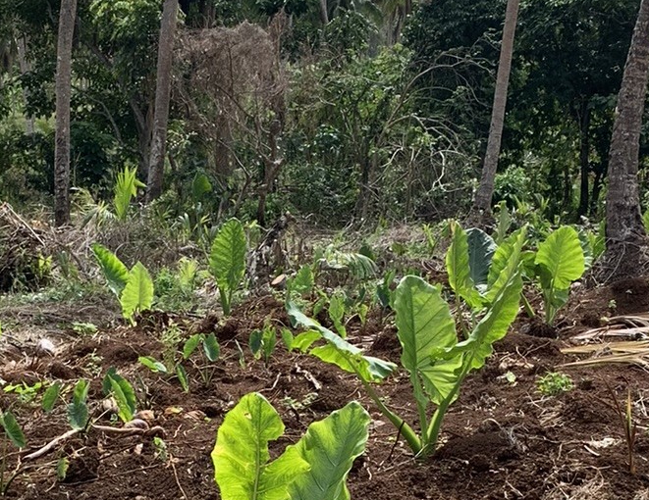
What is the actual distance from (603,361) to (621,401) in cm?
64

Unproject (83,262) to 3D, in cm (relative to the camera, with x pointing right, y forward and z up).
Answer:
(-228, 958, -12)

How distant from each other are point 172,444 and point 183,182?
40.9 ft

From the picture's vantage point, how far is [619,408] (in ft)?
15.7

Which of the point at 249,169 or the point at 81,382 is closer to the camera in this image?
the point at 81,382

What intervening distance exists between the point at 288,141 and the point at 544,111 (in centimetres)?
526

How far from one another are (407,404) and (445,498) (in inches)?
41.5

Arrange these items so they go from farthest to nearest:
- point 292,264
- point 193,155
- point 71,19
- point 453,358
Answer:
point 193,155
point 71,19
point 292,264
point 453,358

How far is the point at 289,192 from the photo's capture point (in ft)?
49.0

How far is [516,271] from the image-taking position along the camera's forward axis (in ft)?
15.5

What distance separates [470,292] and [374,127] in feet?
35.7

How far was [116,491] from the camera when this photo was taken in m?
3.95

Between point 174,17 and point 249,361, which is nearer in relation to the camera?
point 249,361

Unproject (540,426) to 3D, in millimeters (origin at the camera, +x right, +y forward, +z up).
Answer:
(877, 4484, -716)

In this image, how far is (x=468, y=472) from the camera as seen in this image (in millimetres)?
4076

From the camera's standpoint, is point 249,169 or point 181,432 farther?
point 249,169

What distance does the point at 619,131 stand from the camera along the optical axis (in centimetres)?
929

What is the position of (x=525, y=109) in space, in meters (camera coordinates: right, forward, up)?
(3.50, 18.31, 2.50)

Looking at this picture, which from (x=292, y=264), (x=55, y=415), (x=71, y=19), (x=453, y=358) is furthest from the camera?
(x=71, y=19)

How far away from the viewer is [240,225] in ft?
22.0

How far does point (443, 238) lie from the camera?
1153 cm

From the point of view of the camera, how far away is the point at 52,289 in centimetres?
920

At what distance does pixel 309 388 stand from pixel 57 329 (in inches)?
125
